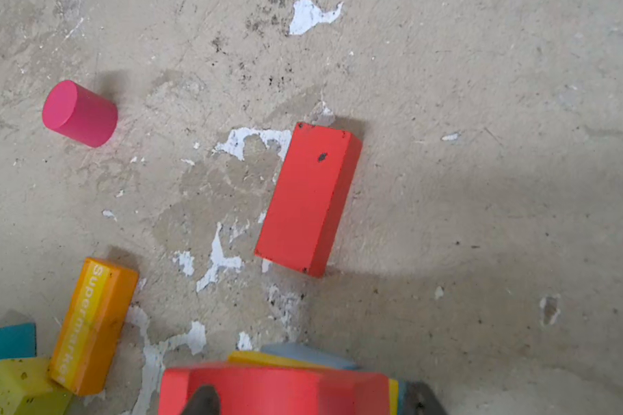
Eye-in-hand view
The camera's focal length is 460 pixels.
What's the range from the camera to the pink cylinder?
266 mm.
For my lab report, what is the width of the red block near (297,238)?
32 mm.
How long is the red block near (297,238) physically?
58 mm.
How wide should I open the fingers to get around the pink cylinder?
28 mm.
